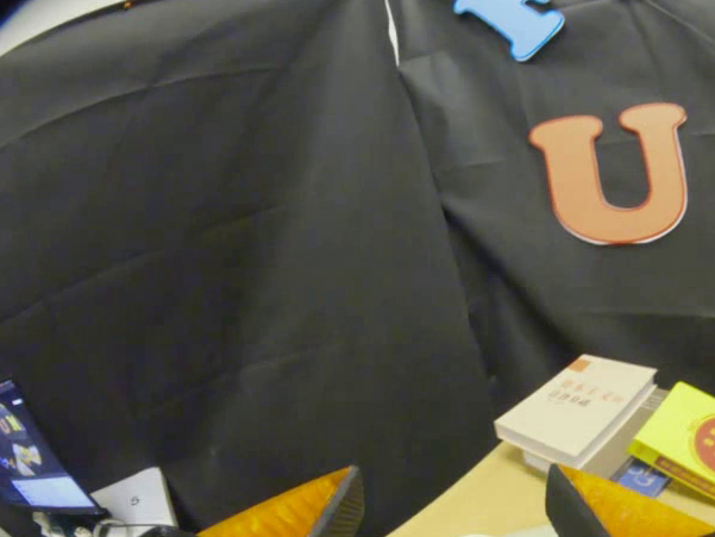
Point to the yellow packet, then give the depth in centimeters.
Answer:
<714, 447>, 28.6 cm
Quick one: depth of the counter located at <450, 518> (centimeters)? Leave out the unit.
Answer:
45.6
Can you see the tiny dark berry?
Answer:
No
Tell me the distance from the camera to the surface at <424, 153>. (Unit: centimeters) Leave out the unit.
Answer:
91.4
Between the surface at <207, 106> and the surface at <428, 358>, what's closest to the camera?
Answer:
surface at <207, 106>
